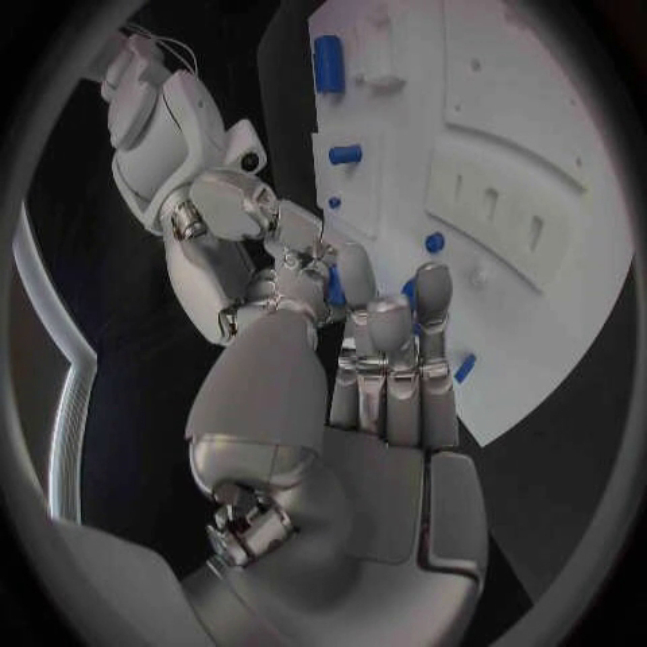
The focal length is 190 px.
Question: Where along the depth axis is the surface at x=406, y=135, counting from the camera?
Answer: ~12.5 centimeters

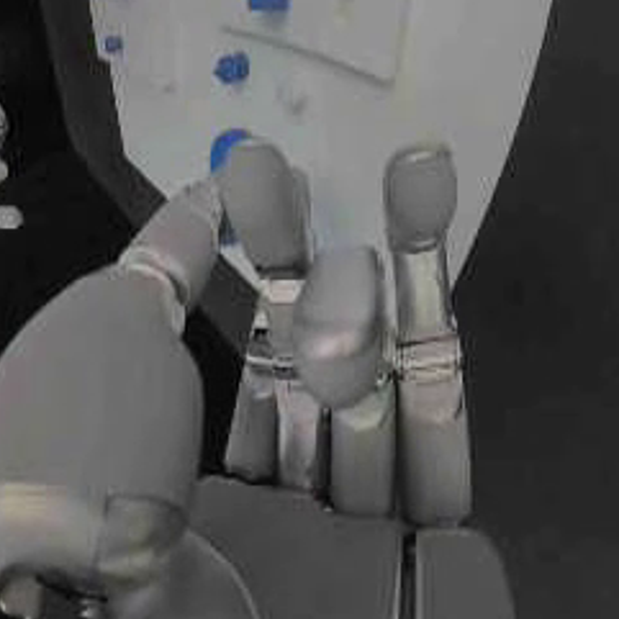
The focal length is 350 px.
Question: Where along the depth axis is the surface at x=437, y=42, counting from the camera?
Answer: ~11.8 centimeters

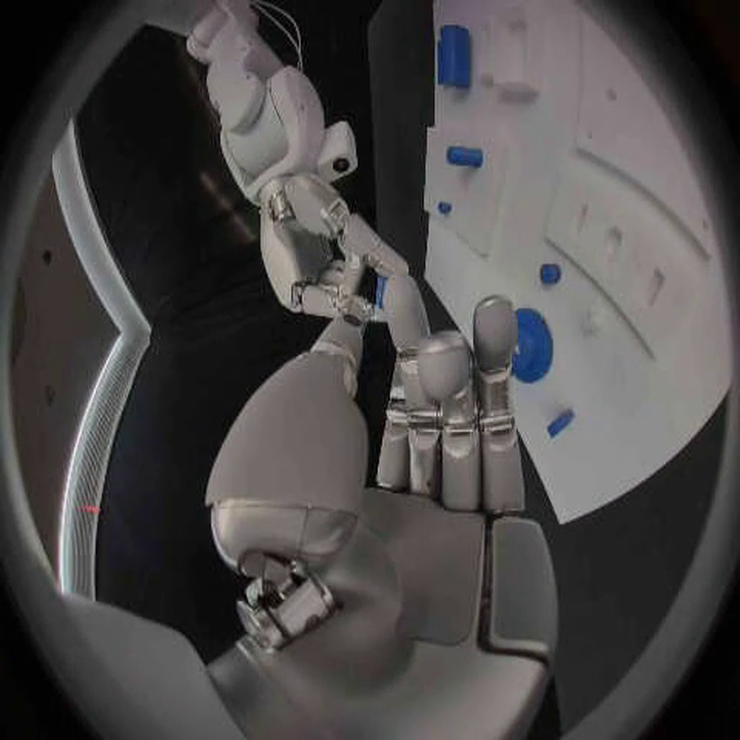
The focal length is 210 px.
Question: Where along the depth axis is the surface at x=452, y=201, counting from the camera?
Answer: ~21.5 centimeters

